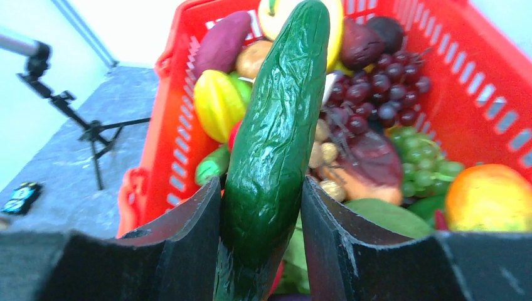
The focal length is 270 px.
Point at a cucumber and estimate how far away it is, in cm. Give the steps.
Location: (270, 155)
Endpoints: (234, 143), (309, 159)
Size in the image = √((309 − 234)² + (159 − 143)²) = 77 px
Real size ≈ 3.8 cm
Depth = focal length × real size / size in the image = 270 × 3.8 / 77 = 13.3 cm
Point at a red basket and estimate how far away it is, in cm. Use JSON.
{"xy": [475, 106], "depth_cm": 24.7}
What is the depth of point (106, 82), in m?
0.770
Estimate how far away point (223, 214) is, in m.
0.107
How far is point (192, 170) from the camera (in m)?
0.286
